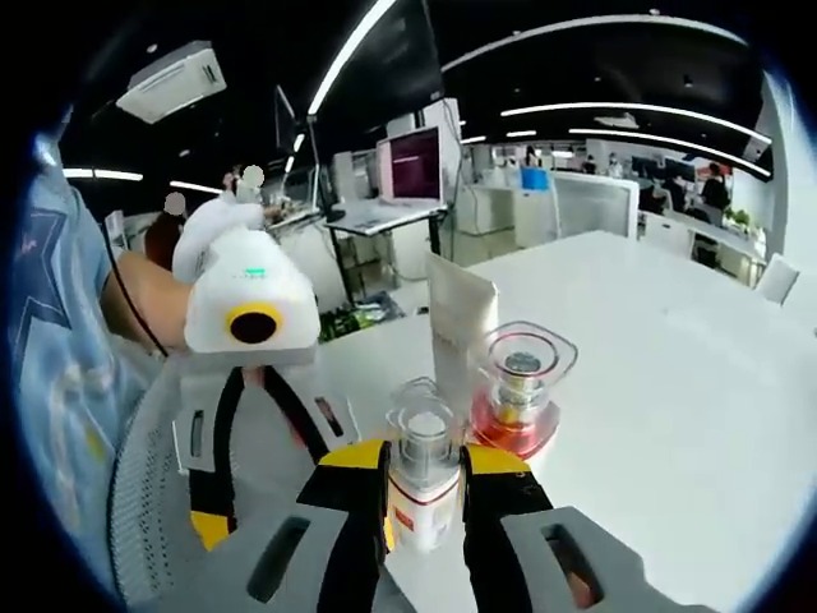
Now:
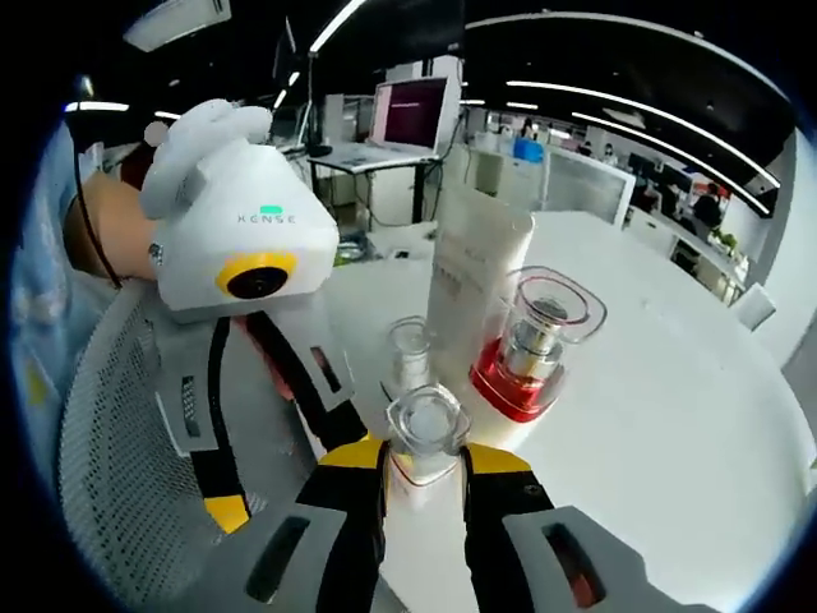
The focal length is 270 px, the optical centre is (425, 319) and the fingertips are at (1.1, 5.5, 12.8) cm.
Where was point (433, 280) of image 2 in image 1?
[433, 343]
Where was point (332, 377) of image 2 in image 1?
[335, 424]
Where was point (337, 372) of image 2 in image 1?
[340, 420]
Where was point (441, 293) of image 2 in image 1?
[441, 353]
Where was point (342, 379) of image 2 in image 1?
[345, 426]
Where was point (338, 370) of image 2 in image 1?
[341, 418]
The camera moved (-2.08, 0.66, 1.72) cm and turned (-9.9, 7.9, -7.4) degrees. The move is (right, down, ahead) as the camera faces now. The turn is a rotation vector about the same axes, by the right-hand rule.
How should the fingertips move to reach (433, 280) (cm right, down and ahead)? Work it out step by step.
In image 1: (433, 343)
Lens distortion: small
With the camera's turn undone = (433, 343) rotated by (9.9, -7.9, 7.4) degrees = (396, 295)
Parallax in x = 396 - 433 = -37 px
Pixels from centre = 396 - 425 = -29 px
Depth = (focal length * move right - pixels from centre * move ahead) / parallax = (270 * (-2.08) - (-29) * 1.72) / (-37) = (-561.6 - (-49.88)) / (-37) = -511.72 / (-37) = 13.8 cm
Right of the camera = (x - centre x) * depth / focal length = (433 - 425) * 13.8 / 270 = 0.4 cm
Down from the camera = (y - centre y) * depth / focal length = (280 - 319) * 13.8 / 270 = -2.0 cm
Offset = (right, down, depth) - fingertips = (0.4, -2.0, 13.8) - (1.1, 5.5, 12.8) = (-0.7, -7.5, 1.0) cm
Would the fingertips close on that exact spot? no
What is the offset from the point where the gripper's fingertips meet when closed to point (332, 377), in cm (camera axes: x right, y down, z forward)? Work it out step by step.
In image 1: (335, 424)
Lens distortion: too large to triangulate
Depth by eye: about 13.5 cm
Right of the camera: about -4.9 cm
Down from the camera: about 3.1 cm
Offset = (right, down, depth) - fingertips = (-4.9, 3.1, 13.5) - (1.1, 5.5, 12.8) = (-6.0, -2.4, 0.7) cm
Would the fingertips close on that exact spot? no
